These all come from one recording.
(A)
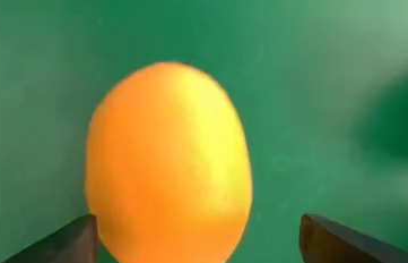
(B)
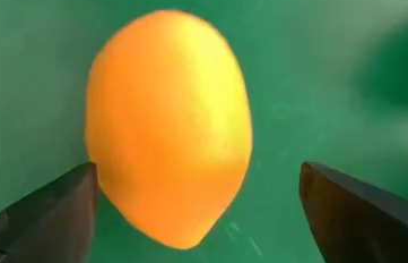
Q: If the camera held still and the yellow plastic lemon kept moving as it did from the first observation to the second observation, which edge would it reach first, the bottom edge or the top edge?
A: The top edge.
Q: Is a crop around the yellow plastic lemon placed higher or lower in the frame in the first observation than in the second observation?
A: Lower.
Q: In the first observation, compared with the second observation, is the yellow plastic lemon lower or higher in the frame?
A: Lower.
